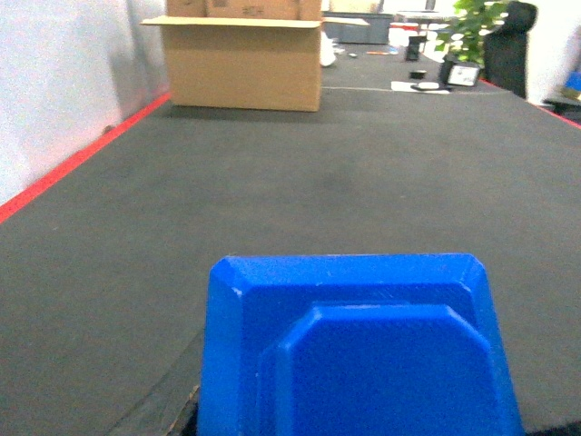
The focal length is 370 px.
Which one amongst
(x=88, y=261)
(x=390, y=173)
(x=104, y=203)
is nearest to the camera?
(x=88, y=261)

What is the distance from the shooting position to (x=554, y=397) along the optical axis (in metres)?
0.34

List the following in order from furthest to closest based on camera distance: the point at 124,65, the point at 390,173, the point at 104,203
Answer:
the point at 124,65 → the point at 390,173 → the point at 104,203

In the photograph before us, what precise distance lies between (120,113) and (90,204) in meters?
0.50

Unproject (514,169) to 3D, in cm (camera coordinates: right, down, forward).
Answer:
(47.3, -12.8, 80.4)

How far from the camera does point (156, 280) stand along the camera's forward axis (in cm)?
46.5

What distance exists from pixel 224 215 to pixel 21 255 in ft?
0.93

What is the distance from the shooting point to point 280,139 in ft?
3.02

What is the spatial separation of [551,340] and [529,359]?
0.04 m

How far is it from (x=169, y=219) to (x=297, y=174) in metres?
0.27

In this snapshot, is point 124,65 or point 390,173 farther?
point 124,65

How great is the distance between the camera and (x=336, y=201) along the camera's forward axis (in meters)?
0.65

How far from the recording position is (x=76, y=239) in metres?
0.54

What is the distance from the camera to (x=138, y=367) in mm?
358

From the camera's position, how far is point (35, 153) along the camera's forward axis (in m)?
0.70

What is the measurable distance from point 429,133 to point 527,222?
0.46 m

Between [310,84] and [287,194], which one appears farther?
[310,84]

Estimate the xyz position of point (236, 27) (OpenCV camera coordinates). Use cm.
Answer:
(-17.4, -55.6, 101.4)

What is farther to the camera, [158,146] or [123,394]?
[158,146]

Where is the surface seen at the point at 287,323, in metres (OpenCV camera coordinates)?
(-0.002, 0.016, 0.062)

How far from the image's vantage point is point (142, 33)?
1.14 metres

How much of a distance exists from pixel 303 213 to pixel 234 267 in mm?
548

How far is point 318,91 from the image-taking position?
3.604ft
